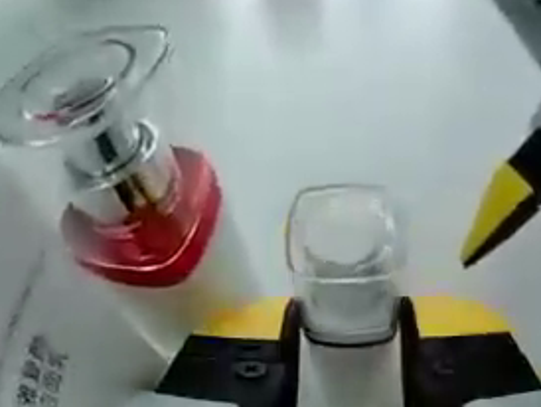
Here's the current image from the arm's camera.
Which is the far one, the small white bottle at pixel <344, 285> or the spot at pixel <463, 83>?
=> the spot at pixel <463, 83>
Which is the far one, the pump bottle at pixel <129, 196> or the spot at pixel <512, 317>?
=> the spot at pixel <512, 317>
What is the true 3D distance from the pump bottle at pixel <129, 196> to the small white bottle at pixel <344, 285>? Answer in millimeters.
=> 56 mm
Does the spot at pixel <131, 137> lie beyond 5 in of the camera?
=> nope
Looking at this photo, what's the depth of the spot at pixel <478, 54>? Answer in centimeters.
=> 34.4 cm
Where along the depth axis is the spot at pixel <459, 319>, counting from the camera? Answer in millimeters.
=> 92 mm
